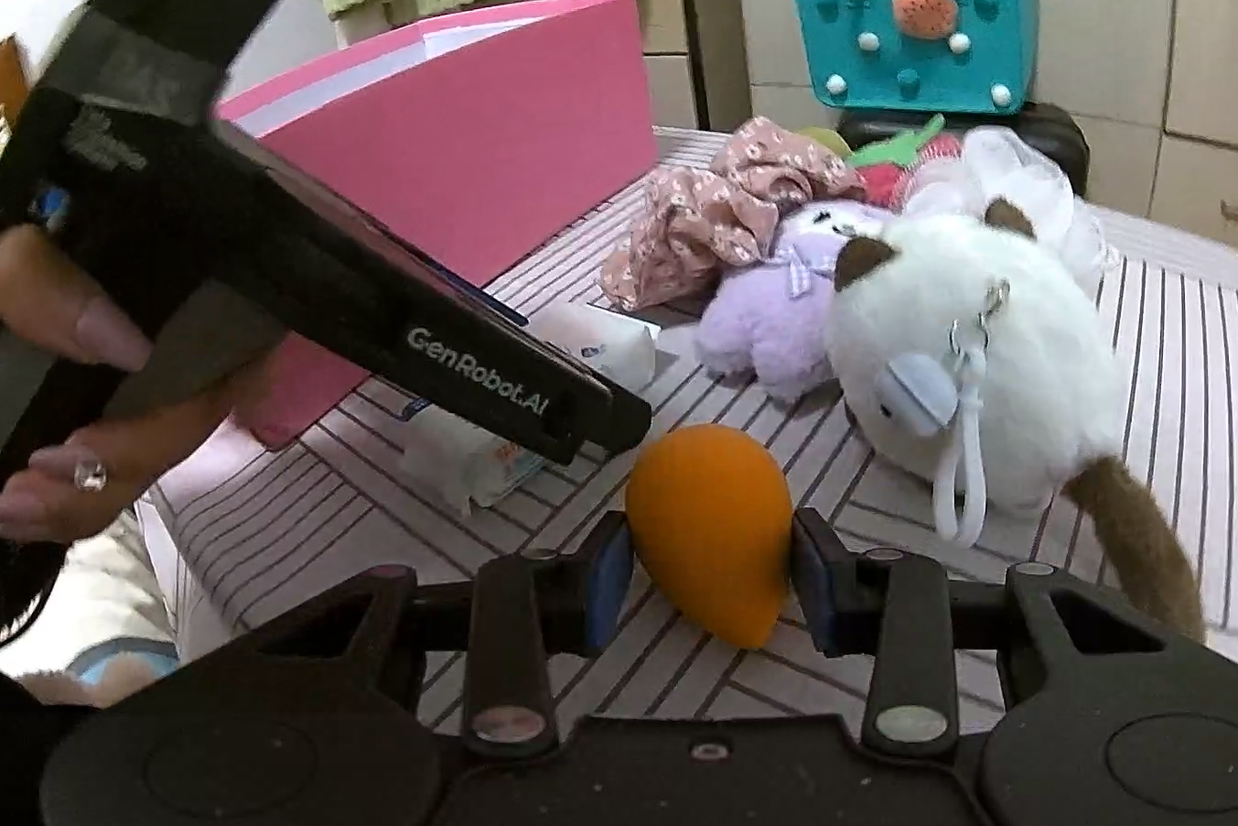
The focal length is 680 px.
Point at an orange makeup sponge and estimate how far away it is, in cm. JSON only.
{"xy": [715, 518], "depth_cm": 14.1}
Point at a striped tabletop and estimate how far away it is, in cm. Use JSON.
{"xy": [1177, 335], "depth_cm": 22.1}
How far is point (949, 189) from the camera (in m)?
0.25
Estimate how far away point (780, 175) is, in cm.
23.7
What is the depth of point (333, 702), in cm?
5.9
